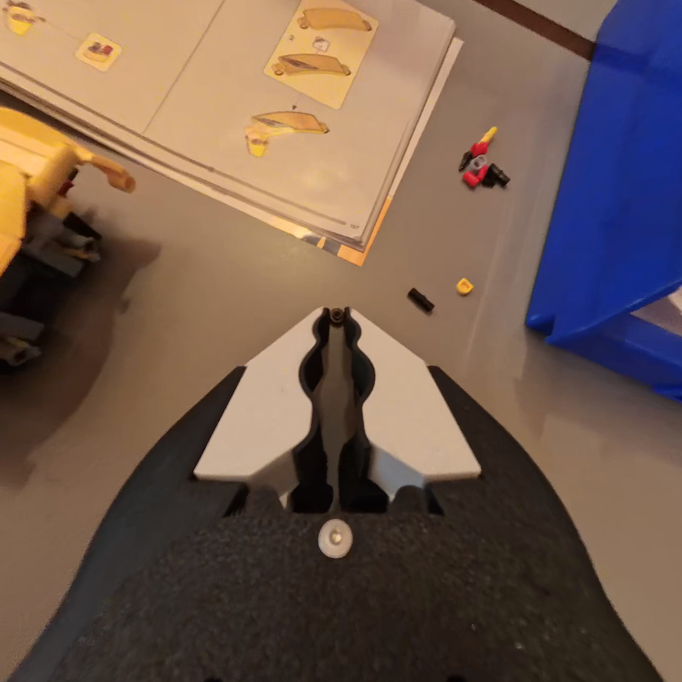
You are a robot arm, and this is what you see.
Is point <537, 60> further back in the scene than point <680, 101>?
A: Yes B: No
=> A
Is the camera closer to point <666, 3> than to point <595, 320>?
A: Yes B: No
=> B
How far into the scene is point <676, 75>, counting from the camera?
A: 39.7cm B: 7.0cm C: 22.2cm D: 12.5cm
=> D
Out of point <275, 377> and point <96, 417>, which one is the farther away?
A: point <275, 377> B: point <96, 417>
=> B
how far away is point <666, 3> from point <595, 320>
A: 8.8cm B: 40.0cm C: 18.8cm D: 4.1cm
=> C
